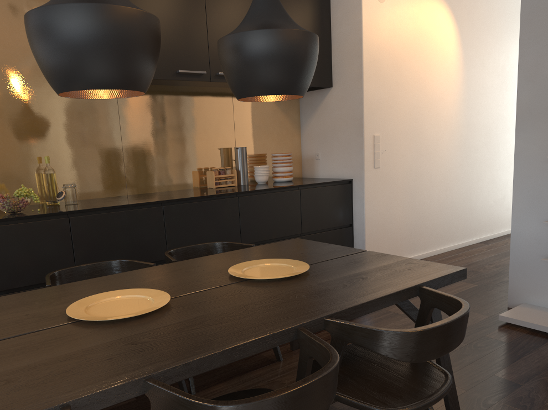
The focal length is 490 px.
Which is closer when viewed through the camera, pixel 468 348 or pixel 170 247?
pixel 468 348

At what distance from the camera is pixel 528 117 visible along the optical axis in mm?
3257

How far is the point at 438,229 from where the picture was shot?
5.19 m

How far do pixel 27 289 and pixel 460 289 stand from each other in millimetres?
3182

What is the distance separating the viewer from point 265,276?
2052 mm

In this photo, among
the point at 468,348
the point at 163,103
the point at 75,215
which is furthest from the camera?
the point at 163,103

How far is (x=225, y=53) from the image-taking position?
1.93 meters

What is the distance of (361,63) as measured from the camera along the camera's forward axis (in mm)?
4327

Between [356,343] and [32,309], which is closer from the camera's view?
[356,343]

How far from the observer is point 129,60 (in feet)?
4.97

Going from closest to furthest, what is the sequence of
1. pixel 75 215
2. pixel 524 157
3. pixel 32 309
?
pixel 32 309 → pixel 75 215 → pixel 524 157

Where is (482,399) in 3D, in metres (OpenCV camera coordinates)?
(0.98, 0.91, 2.24)

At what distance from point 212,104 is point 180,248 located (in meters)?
1.96

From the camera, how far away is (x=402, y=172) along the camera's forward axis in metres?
4.75

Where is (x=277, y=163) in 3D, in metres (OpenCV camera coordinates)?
(0.03, -0.38, 4.58)

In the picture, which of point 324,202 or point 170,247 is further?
point 324,202

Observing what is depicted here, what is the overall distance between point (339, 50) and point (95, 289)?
335cm

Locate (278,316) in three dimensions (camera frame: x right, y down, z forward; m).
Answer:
(0.01, 0.36, 1.55)

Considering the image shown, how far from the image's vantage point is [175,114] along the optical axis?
13.7ft

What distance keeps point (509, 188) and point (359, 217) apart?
2.62 metres

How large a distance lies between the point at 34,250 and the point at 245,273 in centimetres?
154

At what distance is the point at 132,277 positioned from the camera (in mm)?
2148

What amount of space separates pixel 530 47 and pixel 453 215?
2.43 metres
